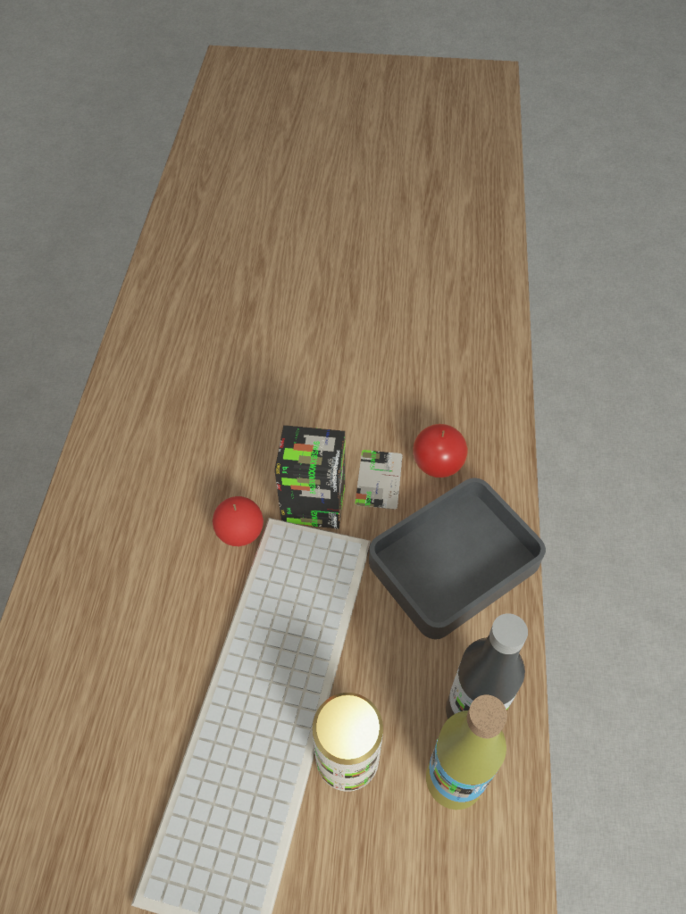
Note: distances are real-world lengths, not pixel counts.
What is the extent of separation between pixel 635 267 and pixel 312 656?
1902 millimetres

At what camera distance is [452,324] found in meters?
1.184

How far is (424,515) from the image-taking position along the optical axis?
97.2cm

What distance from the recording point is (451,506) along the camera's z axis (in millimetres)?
1004

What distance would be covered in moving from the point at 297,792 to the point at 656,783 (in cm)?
103.5

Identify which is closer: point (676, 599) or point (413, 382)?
point (413, 382)

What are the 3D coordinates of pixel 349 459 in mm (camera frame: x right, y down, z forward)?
(9, 3, 1048)

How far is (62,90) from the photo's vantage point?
2.883 meters

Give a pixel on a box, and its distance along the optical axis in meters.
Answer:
[311,476], 0.894 meters

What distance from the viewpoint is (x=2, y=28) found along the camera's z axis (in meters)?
3.127

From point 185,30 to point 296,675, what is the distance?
3.004m

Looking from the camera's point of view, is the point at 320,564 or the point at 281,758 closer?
the point at 281,758

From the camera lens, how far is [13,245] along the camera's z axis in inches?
95.11

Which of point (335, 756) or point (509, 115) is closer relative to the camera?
point (335, 756)

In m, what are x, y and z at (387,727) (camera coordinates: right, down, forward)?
(0.048, 0.291, 0.853)

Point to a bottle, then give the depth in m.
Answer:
(490,666), 0.708 m

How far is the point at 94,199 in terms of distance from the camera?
2538mm

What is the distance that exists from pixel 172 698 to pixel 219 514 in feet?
0.700

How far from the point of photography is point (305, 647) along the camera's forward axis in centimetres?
88.6
